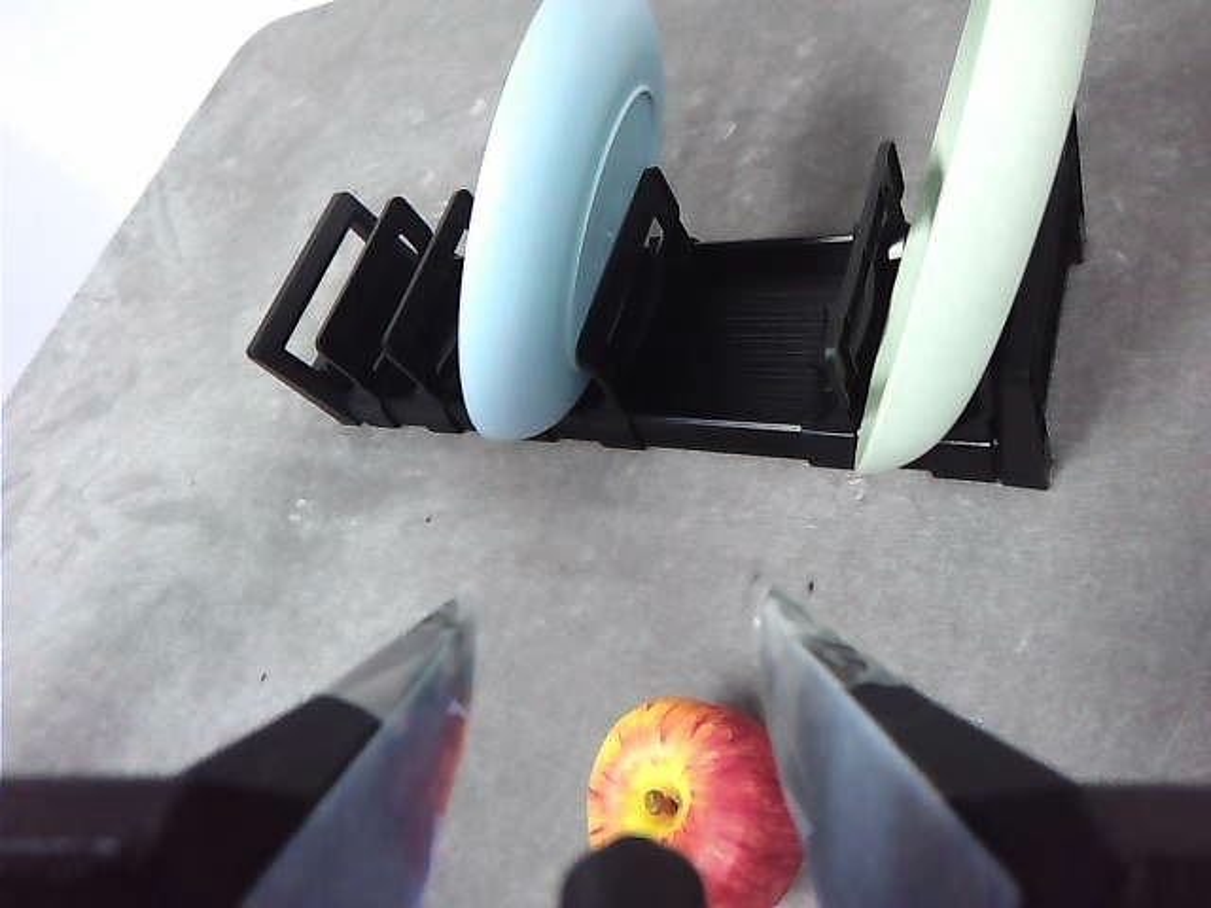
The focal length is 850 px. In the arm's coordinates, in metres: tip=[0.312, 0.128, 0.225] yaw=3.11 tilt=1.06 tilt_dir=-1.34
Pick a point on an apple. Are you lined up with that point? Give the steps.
Apple: pixel (684, 776)
Going straight down, the gripper lands at: (873, 868)
Gap right in the image ~ -0.044 m
Gap up in the image ~ 0.018 m
Image right, in the arm's axes = (cos(yaw), sin(yaw)) = (cos(3.11), sin(3.11)) = (-1.000, 0.032)
Image up, in the arm's axes = (-sin(yaw), cos(yaw)) = (-0.032, -1.000)
Move = gap right * image right + gap up * image up = -0.044 * (-1.000, 0.032) + 0.018 * (-0.032, -1.000) = (0.043, -0.019) m
Goal = tip + move = (0.312, 0.128) + (0.043, -0.019) = (0.355, 0.109) m
Length of the move = sqrt(0.043**2 + (-0.019)**2) = 0.047 m
Lined up (within 0.02 m)? 0.047 >= 0.02, so no
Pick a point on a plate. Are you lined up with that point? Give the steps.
Plate: pixel (574, 140)
Going straight down, the gripper lands at: (873, 868)
Gap right in the image ~ -0.035 m
Gap up in the image ~ 0.197 m
Image right, in the arm's axes = (cos(yaw), sin(yaw)) = (cos(3.11), sin(3.11)) = (-1.000, 0.032)
Image up, in the arm's axes = (-sin(yaw), cos(yaw)) = (-0.032, -1.000)
Move = gap right * image right + gap up * image up = -0.035 * (-1.000, 0.032) + 0.197 * (-0.032, -1.000) = (0.029, -0.198) m
Goal = tip + move = (0.312, 0.128) + (0.029, -0.198) = (0.341, -0.070) m
Length of the move = sqrt(0.029**2 + (-0.198)**2) = 0.200 m
Lined up (within 0.02 m)? 0.200 >= 0.02, so no
